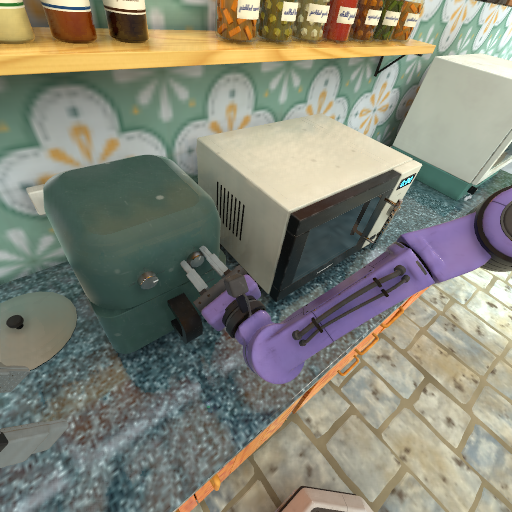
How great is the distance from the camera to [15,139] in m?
0.540

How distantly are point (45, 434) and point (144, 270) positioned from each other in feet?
0.798

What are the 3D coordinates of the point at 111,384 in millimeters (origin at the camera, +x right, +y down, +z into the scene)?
(-289, 257, 565)

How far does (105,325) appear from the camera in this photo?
50.3cm

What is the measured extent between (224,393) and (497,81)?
1.348 metres

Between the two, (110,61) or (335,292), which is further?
(110,61)

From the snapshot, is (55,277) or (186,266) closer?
(186,266)

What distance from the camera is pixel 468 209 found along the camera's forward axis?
120.7 centimetres

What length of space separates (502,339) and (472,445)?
0.768 m

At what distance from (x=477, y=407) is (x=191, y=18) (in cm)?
197.1

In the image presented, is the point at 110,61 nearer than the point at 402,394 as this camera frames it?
Yes

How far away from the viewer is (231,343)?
65.6cm

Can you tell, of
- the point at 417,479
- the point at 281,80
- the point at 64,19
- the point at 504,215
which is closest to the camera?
the point at 504,215

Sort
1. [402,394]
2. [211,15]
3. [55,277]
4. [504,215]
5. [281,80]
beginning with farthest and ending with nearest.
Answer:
1. [402,394]
2. [281,80]
3. [55,277]
4. [211,15]
5. [504,215]

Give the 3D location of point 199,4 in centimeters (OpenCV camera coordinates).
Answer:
(-11.9, -52.8, 59.2)

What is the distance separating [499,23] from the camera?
1493mm

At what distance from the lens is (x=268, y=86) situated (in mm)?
827

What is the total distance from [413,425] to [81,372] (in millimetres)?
1449

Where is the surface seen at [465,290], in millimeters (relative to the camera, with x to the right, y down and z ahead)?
(1481, 244, 1994)

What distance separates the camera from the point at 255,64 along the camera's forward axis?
0.757 meters

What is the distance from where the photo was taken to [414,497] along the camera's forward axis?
1.143m

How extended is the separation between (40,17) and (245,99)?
1.557ft

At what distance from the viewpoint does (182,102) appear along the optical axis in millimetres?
698
